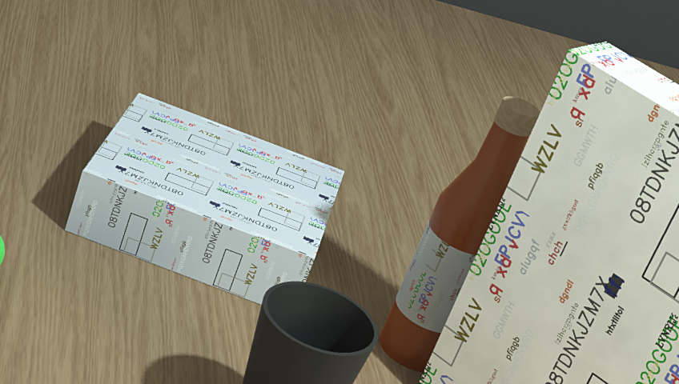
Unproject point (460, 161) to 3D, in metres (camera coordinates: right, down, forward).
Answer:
(0.126, -0.032, 1.593)

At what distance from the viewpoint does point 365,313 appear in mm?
1042

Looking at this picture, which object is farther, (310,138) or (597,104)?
(310,138)

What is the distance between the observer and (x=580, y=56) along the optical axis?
1046 millimetres

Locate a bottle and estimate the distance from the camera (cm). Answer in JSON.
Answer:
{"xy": [455, 238], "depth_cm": 116.4}

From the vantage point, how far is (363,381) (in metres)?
1.181

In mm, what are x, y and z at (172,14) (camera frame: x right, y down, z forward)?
(-182, -194, 1669)

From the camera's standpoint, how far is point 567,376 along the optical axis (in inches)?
43.25

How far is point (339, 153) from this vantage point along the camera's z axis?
4.962ft

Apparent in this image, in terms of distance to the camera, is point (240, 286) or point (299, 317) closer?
point (299, 317)

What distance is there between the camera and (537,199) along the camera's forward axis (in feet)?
3.566

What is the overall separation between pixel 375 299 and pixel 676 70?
942mm

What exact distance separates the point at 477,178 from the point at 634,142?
156 millimetres

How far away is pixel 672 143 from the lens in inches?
39.98

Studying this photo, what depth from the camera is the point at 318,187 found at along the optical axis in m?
1.303

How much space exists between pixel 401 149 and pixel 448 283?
406mm

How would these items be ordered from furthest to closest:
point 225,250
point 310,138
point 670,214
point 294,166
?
point 310,138, point 294,166, point 225,250, point 670,214

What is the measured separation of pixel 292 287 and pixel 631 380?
0.246 m
